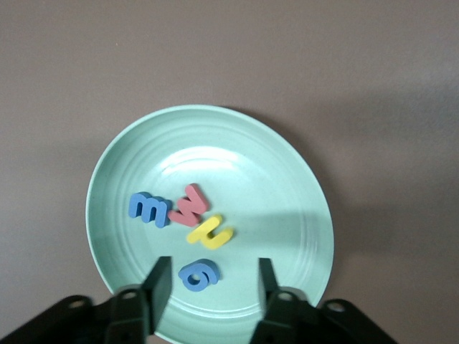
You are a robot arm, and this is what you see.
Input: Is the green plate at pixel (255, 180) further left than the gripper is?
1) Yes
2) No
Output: 2) No
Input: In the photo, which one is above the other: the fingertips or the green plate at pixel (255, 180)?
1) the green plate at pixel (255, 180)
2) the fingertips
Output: 1) the green plate at pixel (255, 180)
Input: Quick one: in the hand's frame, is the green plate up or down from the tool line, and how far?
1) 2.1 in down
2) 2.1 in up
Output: 2) 2.1 in up
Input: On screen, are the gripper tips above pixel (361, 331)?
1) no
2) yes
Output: 2) yes
